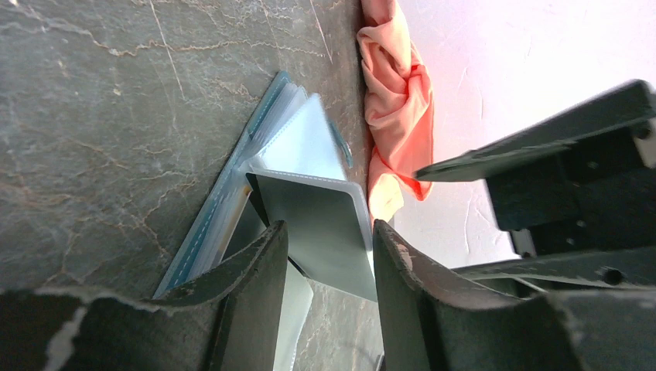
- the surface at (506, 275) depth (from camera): 6.7 inches
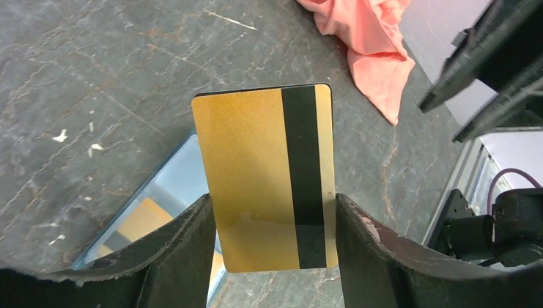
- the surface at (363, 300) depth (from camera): 3.8 inches
